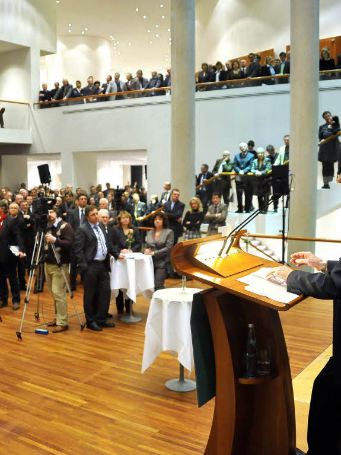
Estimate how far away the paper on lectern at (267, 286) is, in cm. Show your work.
Edge pixels: (237, 279), (298, 296)
True size ≈ 26.9 cm
Size in pixels = √((298 - 237)² + (296 - 279)²) = 63 px
Focal length ≈ 530 px
Distance from the camera = focal length × true size / size in pixels = 530 × 26.9 / 63 = 226.3 cm
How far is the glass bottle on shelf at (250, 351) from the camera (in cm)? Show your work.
Edge pixels: (253, 324), (249, 379)
True size ≈ 27.8 cm
Size in pixels = √((253 - 249)² + (379 - 324)²) = 55 px
Distance from the camera = focal length × true size / size in pixels = 530 × 27.8 / 55 = 267.9 cm
